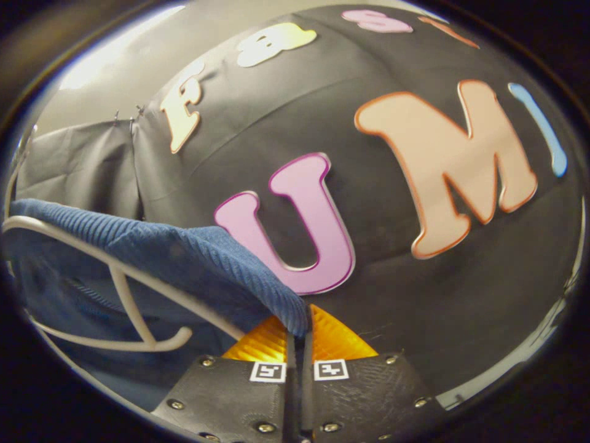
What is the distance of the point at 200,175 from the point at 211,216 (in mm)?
123

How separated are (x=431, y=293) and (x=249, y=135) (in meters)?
0.50

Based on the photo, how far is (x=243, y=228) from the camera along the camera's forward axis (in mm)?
408

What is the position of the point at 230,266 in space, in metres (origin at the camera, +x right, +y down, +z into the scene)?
(-0.038, 0.030, 0.108)

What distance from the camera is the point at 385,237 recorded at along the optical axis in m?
0.30

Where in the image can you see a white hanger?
(125, 295)

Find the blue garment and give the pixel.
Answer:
(174, 259)

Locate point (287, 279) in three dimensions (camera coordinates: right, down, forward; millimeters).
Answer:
(-16, 134, 390)

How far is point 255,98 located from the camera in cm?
34.4

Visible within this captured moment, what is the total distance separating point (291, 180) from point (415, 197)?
0.21m

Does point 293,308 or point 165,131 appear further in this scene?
point 165,131

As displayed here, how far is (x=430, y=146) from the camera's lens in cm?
22.8

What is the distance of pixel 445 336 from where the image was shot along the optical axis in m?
0.26

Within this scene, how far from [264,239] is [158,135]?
23.18 inches

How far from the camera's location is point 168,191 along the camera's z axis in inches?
20.43

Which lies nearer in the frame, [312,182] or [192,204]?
[312,182]

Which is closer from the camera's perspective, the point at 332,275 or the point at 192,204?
the point at 332,275

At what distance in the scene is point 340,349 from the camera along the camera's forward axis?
0.255ft

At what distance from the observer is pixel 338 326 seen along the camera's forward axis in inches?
4.00
